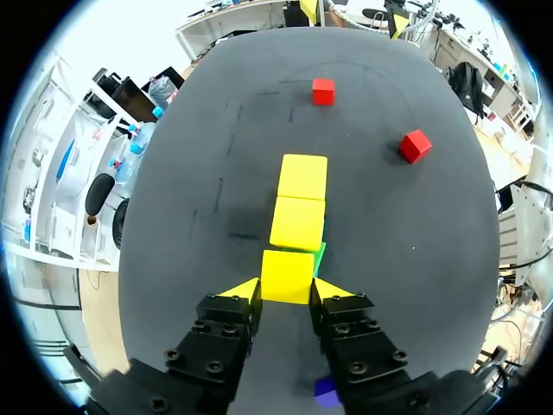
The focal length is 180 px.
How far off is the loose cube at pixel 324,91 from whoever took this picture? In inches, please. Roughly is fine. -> 8in
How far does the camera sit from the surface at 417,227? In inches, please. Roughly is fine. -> 7in
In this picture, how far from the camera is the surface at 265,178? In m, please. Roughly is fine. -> 0.22m
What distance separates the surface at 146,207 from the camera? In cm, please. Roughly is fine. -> 24cm
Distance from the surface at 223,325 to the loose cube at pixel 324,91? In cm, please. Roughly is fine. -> 28cm
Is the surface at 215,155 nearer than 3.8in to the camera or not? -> No
